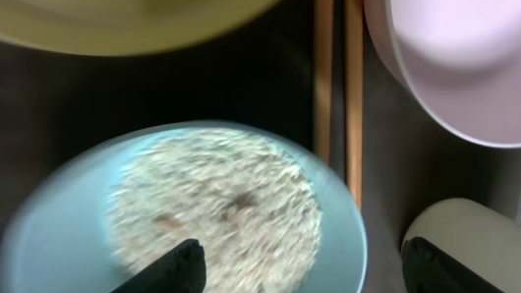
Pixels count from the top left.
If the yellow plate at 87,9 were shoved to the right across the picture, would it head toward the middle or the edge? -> the middle
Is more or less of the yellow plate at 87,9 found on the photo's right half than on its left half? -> less
